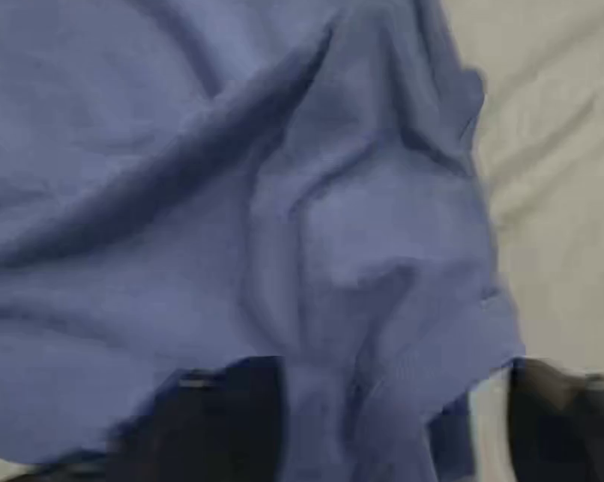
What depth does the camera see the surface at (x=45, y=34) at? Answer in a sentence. It's 10.8 inches away.
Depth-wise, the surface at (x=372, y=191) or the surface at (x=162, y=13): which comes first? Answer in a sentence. The surface at (x=372, y=191) sits closer.
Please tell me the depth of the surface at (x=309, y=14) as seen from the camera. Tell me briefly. Depth: 9.7 inches.
